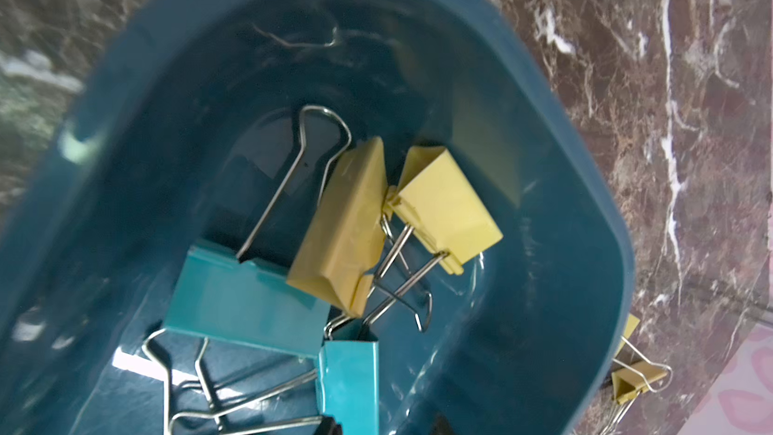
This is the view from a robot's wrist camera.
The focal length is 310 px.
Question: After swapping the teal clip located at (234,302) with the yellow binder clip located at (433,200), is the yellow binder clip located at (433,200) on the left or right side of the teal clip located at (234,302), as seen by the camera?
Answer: Left

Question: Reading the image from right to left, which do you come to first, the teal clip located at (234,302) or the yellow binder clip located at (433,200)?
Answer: The yellow binder clip

